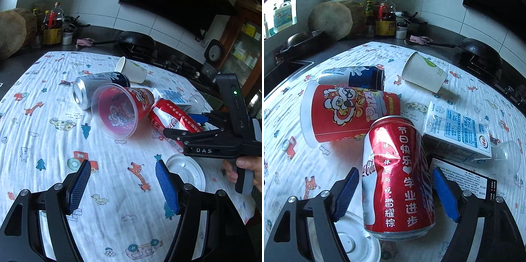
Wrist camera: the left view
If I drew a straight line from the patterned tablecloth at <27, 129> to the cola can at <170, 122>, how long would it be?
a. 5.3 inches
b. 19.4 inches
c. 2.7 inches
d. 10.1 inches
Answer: d.
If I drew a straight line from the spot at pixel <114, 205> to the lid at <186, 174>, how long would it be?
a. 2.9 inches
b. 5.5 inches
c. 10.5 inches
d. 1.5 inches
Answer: b.
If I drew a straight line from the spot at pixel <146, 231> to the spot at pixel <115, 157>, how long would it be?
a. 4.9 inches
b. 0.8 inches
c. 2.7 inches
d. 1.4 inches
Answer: a.
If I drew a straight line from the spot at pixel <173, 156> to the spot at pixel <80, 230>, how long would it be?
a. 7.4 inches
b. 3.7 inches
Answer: a.
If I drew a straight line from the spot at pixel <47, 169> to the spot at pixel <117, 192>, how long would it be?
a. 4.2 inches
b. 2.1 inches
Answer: a.
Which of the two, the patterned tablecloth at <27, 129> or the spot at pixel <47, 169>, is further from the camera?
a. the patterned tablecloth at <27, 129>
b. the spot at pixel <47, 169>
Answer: a.
